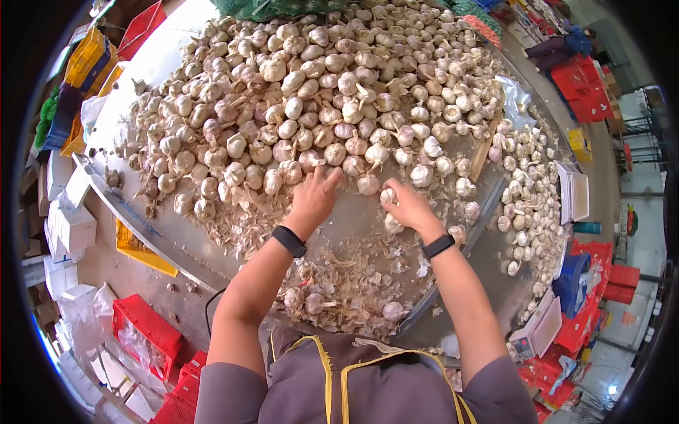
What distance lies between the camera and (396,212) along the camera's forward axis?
0.44 metres

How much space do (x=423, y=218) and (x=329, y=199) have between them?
182 millimetres

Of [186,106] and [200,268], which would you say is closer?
[186,106]

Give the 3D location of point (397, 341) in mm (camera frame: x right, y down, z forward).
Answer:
(133, 378, 548)

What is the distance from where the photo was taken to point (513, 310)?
0.76 m

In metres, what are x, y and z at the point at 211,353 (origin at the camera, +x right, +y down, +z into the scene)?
(-0.193, 0.193, 0.205)

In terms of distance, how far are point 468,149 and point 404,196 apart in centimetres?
35.5

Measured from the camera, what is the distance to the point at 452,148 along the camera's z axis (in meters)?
0.59

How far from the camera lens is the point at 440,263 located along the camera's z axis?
0.36 metres

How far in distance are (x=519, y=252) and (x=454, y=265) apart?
529 millimetres

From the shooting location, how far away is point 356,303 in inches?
20.30

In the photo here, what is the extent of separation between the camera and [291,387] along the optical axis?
178mm

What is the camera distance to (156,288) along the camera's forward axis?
3.746 feet

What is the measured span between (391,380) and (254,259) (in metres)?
0.27

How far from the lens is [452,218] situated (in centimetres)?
58.0

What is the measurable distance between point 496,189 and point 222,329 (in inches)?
31.23

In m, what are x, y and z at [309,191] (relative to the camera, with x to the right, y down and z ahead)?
(-0.080, -0.041, 0.405)

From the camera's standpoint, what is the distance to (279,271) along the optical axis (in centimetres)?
33.4

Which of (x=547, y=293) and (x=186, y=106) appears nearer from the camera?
(x=186, y=106)

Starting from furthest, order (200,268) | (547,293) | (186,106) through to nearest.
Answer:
(547,293) > (200,268) > (186,106)

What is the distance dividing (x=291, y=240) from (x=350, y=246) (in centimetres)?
18.9

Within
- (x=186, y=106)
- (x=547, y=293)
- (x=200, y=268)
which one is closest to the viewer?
(x=186, y=106)
